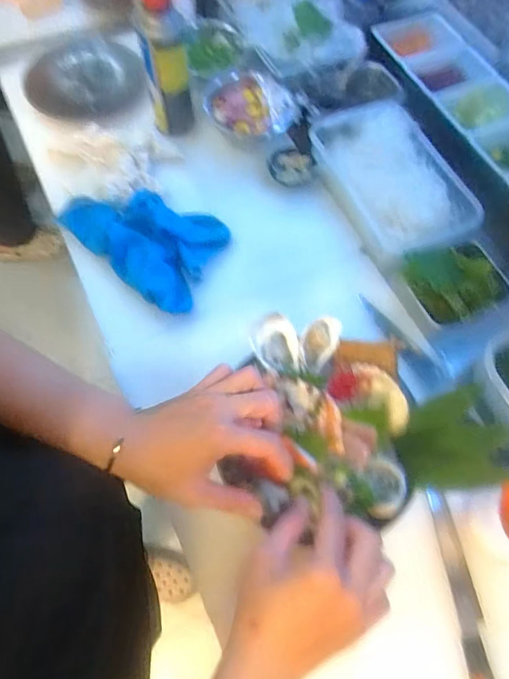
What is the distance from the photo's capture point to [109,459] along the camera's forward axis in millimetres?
364

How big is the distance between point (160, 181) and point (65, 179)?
0.531 ft

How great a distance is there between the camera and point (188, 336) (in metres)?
0.600

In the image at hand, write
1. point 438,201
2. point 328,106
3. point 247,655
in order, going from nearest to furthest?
point 247,655 → point 438,201 → point 328,106

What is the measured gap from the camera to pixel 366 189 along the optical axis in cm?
66.0

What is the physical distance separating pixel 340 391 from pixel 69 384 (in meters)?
0.269

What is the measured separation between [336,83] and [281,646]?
2.656 ft

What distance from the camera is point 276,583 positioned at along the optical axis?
0.328m

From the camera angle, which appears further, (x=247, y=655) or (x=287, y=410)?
(x=287, y=410)

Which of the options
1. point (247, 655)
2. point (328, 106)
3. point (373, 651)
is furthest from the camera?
point (328, 106)

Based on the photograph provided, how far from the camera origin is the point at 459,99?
28.83 inches

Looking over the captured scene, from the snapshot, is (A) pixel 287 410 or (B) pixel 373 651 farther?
(B) pixel 373 651

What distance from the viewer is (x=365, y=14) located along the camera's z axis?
817mm

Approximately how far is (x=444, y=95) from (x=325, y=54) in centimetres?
20.4

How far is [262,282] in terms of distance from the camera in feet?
2.103

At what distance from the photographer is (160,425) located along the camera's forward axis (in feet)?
1.200

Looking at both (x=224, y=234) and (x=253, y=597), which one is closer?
(x=253, y=597)

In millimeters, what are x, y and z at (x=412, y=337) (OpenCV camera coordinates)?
(219, -3, 611)

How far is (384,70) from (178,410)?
0.730 m

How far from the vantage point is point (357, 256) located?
0.643 m

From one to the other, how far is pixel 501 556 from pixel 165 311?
480 millimetres

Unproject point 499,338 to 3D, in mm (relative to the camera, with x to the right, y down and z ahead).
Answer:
(314, -2, 566)

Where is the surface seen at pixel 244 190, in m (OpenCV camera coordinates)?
(-0.015, -0.226, 0.672)
